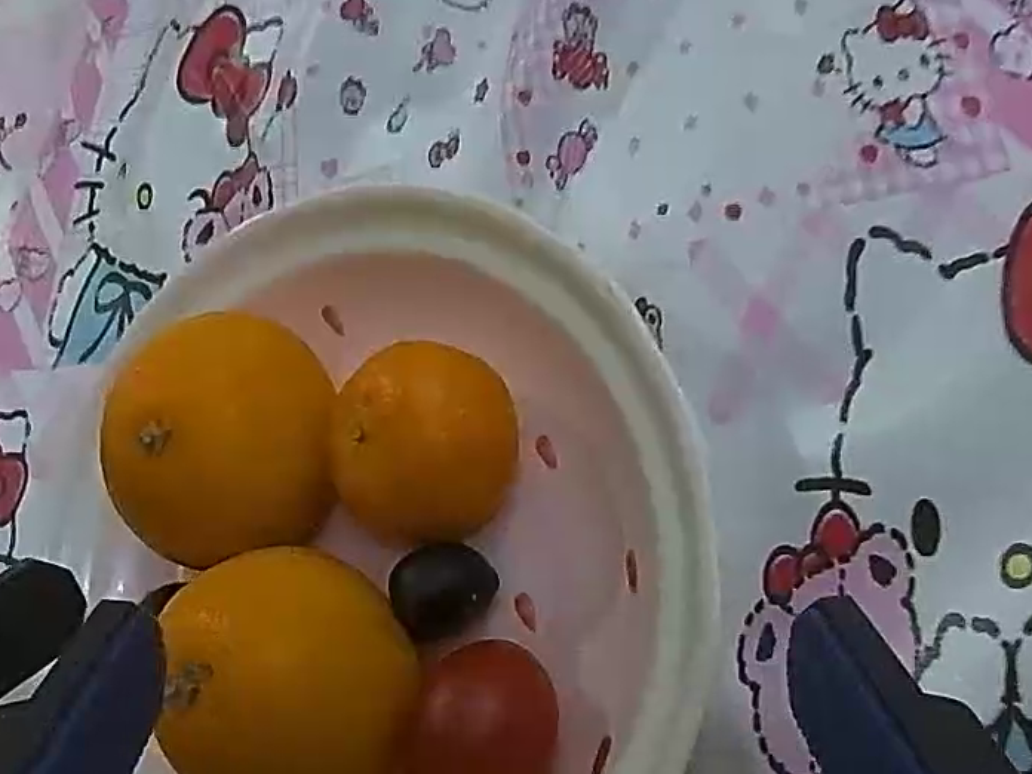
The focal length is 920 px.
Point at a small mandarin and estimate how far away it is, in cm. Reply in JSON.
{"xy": [424, 442], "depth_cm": 18.7}
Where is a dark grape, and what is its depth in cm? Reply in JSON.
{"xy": [442, 590], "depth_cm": 18.8}
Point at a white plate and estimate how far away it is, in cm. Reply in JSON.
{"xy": [662, 420], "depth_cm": 16.9}
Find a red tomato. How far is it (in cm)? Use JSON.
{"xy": [479, 731], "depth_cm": 16.4}
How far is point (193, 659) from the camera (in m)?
0.170
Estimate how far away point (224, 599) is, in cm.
17.8
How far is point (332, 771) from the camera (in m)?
0.169
